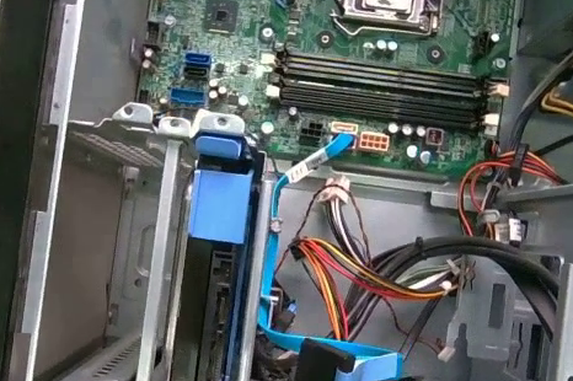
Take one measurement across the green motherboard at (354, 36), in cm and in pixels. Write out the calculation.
Actual span ≈ 25.0 cm
Opposite edges: (150, 18), (509, 51)
Apparent span = √((509 - 150)² + (51 - 18)²) = 361 px
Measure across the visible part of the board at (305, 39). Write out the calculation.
Actual span ≈ 24.0 cm
Opposite edges: (162, 39), (509, 39)
Apparent span = 509 - 162 = 347 px
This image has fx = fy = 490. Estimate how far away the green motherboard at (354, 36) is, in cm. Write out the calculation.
Distance = focal length × actual span / apparent span = 490 × 25.0 / 361 = 33.9 cm
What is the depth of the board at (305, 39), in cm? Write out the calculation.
Distance = focal length × actual span / apparent span = 490 × 24.0 / 347 = 33.9 cm
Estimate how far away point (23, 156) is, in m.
0.173
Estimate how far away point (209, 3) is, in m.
0.335
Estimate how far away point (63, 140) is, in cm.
17.9
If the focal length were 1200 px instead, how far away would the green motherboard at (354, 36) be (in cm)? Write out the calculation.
Distance = focal length × actual span / apparent span = 1200 × 25.0 / 361 = 83.1 cm
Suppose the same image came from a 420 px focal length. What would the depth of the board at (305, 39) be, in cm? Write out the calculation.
Distance = focal length × actual span / apparent span = 420 × 24.0 / 347 = 29.0 cm
